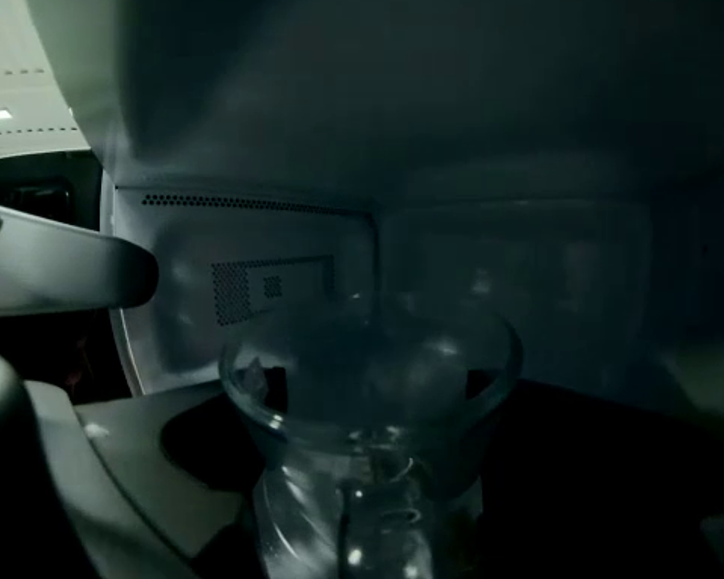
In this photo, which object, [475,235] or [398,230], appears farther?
[398,230]

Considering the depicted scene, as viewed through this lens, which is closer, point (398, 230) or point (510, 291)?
point (510, 291)

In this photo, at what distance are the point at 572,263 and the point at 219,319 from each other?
1.000ft

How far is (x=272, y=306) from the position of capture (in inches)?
8.71

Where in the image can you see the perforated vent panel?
[256,286]

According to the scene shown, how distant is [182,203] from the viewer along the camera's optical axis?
0.125 meters

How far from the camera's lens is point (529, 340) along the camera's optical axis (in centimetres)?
18.9

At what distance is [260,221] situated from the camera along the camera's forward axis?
0.180m

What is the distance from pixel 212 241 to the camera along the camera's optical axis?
15.8cm

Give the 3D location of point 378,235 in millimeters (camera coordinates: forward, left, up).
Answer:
(275, -20, 67)

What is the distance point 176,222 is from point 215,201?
31 mm

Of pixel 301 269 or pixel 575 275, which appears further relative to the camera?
pixel 301 269

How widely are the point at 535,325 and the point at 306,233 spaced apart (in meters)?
0.243

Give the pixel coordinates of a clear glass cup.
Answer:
(371, 374)

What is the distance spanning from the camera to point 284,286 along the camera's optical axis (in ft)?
0.747

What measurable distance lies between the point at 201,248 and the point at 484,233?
9.66 inches

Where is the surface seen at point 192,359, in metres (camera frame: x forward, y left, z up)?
(0.161, 0.135, -0.058)

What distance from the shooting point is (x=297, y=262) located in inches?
9.17

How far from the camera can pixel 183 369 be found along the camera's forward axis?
154 millimetres
